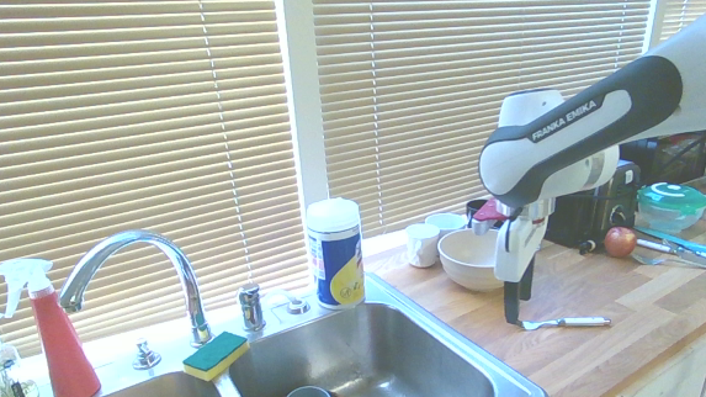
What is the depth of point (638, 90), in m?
0.428
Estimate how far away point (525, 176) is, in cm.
55.4
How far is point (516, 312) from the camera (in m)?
0.756
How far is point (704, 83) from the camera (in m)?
0.403
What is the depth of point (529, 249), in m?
0.729
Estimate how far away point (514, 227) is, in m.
0.684
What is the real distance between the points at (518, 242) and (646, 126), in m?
0.259
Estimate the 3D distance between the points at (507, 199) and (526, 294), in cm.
30.6
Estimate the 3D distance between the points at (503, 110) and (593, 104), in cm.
22.8
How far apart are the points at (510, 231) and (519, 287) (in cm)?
11.3
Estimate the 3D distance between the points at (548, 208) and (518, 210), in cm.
4.9
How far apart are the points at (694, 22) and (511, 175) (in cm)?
21.8
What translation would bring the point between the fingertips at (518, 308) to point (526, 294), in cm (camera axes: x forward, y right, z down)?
2.7, 2.4, -2.1
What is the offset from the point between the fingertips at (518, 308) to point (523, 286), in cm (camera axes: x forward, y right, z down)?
2.6, 1.7, -3.4
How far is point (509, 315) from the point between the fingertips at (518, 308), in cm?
5.1
